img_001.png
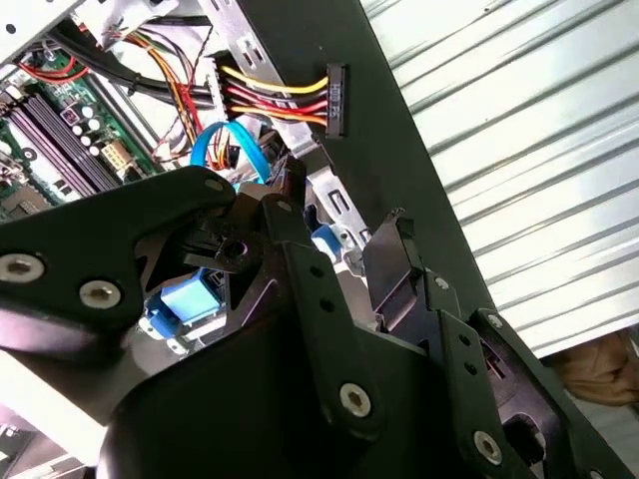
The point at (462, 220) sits 14.8 in from the camera.
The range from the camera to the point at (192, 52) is 11.6 in.
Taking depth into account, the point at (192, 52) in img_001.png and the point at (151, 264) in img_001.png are 10.2 in apart.
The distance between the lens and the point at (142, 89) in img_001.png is 10.1 in.
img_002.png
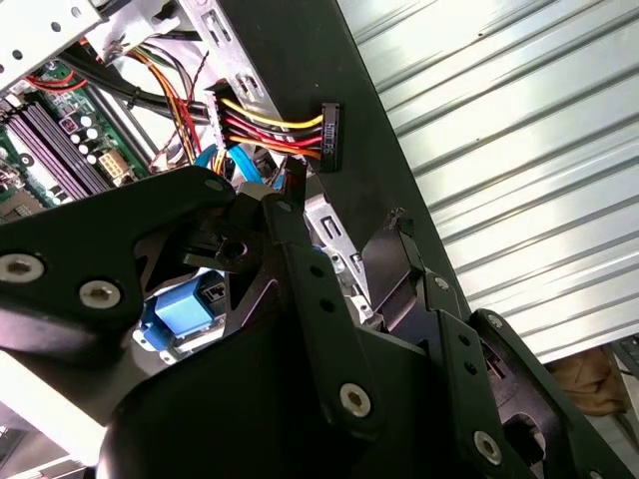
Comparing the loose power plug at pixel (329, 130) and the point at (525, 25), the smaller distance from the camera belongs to the loose power plug at pixel (329, 130).
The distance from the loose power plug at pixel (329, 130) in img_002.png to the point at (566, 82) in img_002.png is 10.8 in.
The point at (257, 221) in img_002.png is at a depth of 4.4 in.
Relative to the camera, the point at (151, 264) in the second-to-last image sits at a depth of 3.5 in.
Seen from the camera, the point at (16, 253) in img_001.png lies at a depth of 2.5 in.
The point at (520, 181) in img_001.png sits 13.9 in from the camera.
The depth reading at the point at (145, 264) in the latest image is 3.4 in.
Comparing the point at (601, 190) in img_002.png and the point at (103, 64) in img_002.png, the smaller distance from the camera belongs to the point at (103, 64) in img_002.png.
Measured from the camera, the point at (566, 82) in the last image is 12.3 in away.
